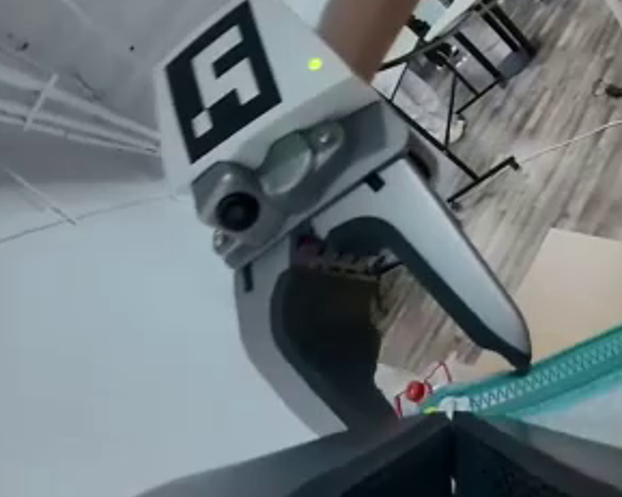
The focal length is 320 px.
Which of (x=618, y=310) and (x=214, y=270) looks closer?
(x=618, y=310)

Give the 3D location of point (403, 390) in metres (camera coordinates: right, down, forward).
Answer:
(0.304, 0.517, 1.088)

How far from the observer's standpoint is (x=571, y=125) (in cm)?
142.2

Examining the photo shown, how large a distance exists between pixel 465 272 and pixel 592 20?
10.330 feet

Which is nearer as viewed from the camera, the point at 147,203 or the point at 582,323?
the point at 582,323

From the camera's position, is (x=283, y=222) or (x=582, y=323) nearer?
(x=283, y=222)

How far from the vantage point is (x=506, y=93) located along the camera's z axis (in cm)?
219.8

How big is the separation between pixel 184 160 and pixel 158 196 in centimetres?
444.6

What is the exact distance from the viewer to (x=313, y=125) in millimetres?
130

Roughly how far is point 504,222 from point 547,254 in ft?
4.683

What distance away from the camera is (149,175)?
491.1cm

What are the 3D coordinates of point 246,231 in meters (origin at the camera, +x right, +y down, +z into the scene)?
(-0.027, -0.007, 0.141)

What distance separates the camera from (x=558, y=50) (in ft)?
6.035

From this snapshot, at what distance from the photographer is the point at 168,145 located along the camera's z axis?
0.146 metres

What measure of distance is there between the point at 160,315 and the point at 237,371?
0.509 meters

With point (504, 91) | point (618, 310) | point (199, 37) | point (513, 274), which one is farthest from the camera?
point (504, 91)

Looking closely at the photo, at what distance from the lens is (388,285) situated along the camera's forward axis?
8.357ft

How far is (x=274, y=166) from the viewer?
0.135 meters

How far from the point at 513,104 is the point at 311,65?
2.678m

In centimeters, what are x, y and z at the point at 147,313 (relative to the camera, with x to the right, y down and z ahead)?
(-83.6, 31.1, 170.1)

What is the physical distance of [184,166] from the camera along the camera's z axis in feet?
0.467

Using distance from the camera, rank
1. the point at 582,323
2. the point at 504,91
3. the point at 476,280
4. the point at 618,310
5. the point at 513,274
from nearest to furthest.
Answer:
1. the point at 476,280
2. the point at 618,310
3. the point at 582,323
4. the point at 513,274
5. the point at 504,91

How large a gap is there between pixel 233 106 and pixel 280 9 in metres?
0.040
